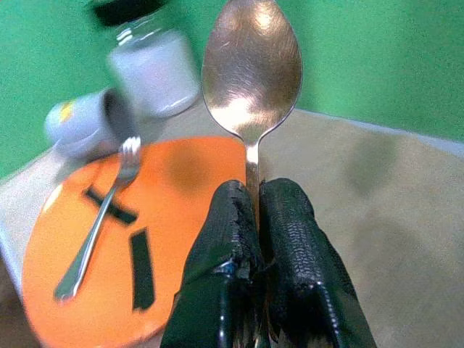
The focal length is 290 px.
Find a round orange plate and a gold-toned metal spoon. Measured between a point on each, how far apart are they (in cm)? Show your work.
Round orange plate: pixel (170, 195), depth ≈ 29.2 cm
Gold-toned metal spoon: pixel (251, 63), depth ≈ 11.3 cm
Difference across the image ≈ 9.5 cm
Depth difference = 29.2 - 11.3 = 17.9 cm
Total distance = sqrt(difference across the image^2 + depth difference^2) = sqrt(9.5^2 + 17.9^2) = 20.3 cm
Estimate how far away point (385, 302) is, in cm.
18.1
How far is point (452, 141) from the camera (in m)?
0.256
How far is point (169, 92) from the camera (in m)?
0.403
